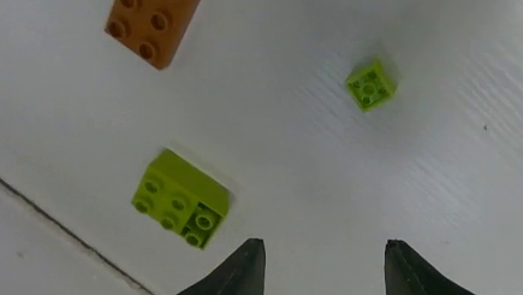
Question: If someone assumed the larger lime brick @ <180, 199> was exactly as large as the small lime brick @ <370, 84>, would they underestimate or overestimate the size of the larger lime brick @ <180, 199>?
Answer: underestimate

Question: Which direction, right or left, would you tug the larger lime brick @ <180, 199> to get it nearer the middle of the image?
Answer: right

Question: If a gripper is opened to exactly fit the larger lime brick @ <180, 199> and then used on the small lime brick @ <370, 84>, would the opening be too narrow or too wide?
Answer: too wide

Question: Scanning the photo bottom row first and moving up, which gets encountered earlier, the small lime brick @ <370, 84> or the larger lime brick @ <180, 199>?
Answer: the larger lime brick

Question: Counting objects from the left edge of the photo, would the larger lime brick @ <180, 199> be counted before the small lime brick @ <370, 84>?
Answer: yes

